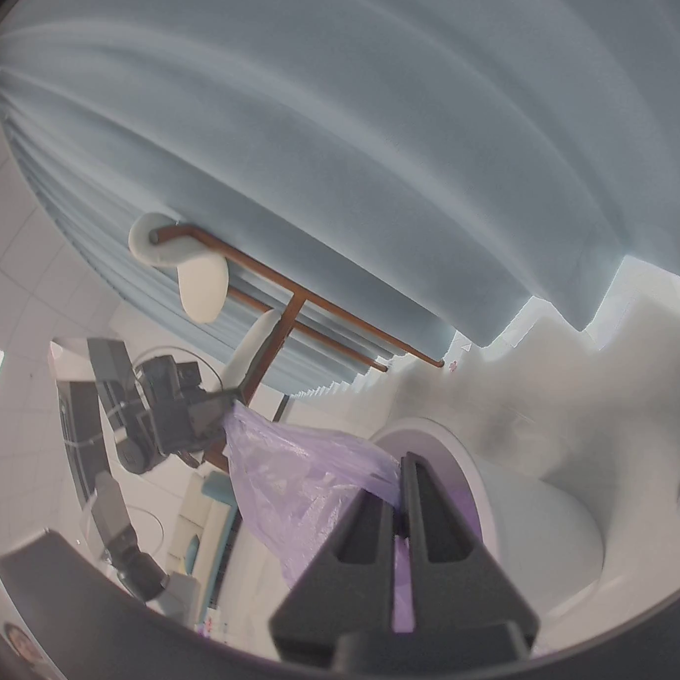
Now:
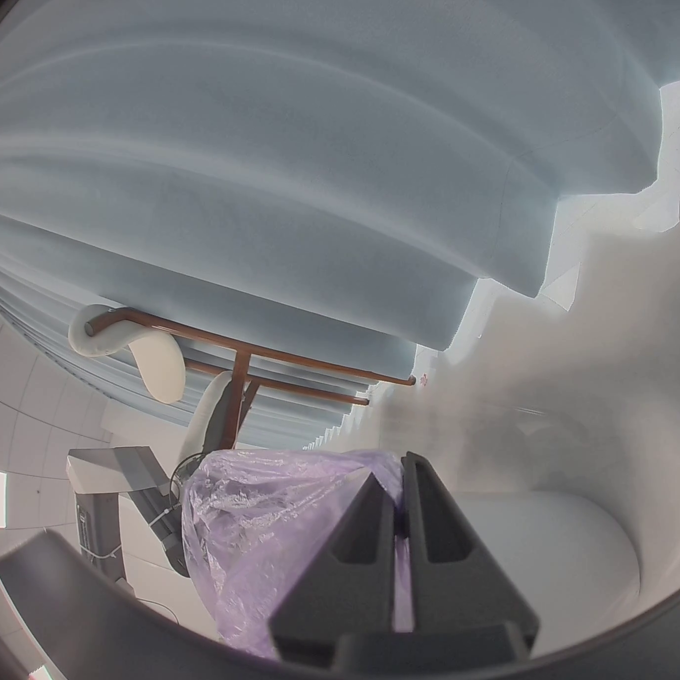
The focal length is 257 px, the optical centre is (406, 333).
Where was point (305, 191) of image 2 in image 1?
[443, 193]
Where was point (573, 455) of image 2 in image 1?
[572, 464]
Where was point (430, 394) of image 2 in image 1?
[456, 381]
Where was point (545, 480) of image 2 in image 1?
[544, 477]
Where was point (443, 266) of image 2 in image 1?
[508, 276]
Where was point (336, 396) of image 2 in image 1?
[358, 355]
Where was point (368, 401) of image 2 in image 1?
[386, 368]
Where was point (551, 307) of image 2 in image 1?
[587, 342]
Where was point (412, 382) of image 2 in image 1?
[441, 364]
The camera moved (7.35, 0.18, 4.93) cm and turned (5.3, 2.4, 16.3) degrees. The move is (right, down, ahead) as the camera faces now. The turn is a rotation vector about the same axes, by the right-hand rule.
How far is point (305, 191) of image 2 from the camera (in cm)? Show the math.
Same point in image 1: (443, 193)
Lens distortion: too large to triangulate
Estimated depth: about 18.8 cm
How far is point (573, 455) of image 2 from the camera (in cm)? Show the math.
Same point in image 1: (572, 464)
Lens distortion: too large to triangulate
Estimated depth: about 21.8 cm
